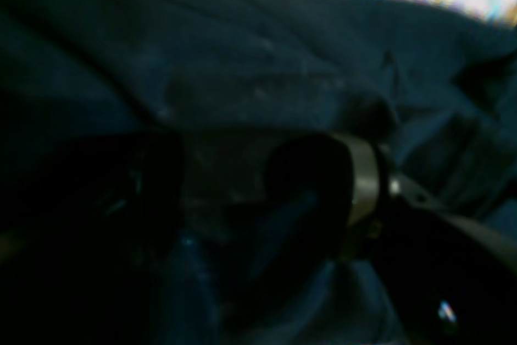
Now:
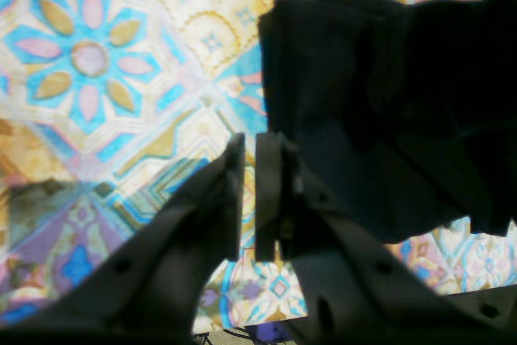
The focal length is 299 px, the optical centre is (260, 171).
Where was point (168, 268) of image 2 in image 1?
on the gripper
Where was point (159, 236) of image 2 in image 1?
on the gripper
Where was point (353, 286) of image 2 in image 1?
on the gripper
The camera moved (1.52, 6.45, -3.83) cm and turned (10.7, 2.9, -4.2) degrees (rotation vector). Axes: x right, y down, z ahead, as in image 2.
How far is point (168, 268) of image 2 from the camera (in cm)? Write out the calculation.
In image 1: it moves with the camera, so can't triangulate
Depth by eye ≈ 6.8 cm
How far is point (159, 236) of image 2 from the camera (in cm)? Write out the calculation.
In image 1: it moves with the camera, so can't triangulate
Depth by eye ≈ 7.1 cm
